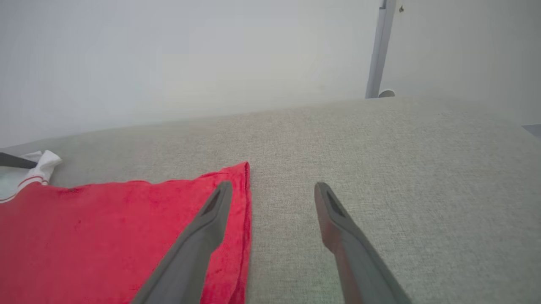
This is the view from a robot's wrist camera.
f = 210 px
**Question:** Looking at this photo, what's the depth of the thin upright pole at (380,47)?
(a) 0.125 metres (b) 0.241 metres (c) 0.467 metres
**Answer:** c

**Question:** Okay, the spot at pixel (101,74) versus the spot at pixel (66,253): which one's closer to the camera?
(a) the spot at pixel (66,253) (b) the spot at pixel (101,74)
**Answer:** a

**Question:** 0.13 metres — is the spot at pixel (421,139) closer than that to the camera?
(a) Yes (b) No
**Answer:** b

